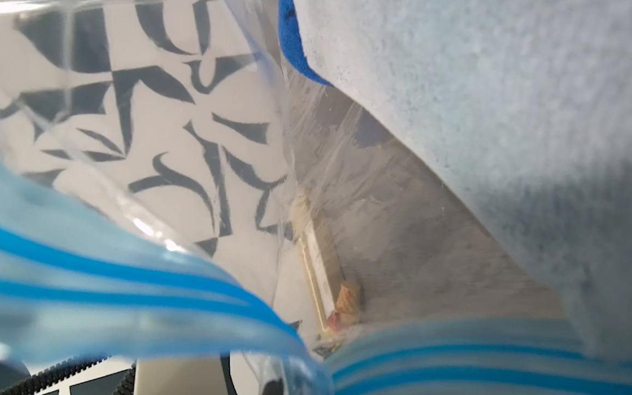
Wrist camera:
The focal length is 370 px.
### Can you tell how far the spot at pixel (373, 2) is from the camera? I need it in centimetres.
8.3

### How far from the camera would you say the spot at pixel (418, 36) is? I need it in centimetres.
7.3

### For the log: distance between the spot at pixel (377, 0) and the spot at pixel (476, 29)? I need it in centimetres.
2.7

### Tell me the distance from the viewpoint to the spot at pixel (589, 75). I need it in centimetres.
5.6

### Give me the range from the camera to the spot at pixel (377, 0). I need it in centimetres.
8.1

